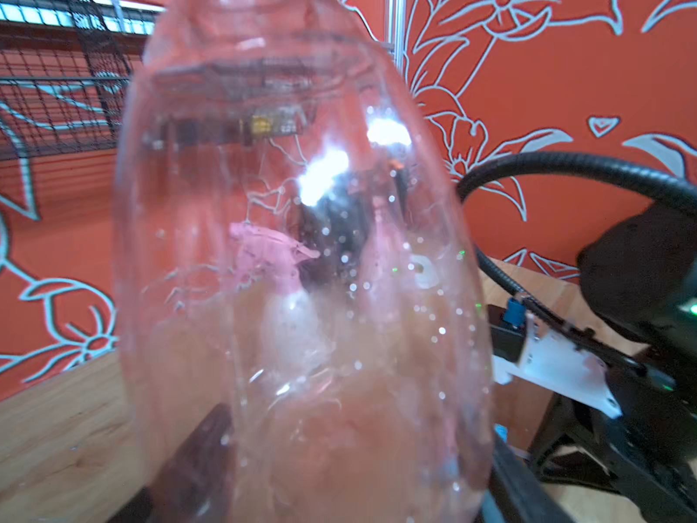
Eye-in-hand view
Operator: distance camera the spot at [15, 437]
Robot: It's about 12.4in away.
Operator: What is the depth value of the spot at [610, 451]?
Robot: Roughly 7.4in from the viewpoint.
Operator: Between the spot at [604, 123] and the spot at [62, 61], what's closest to the camera?
Robot: The spot at [62, 61], by the look of it.
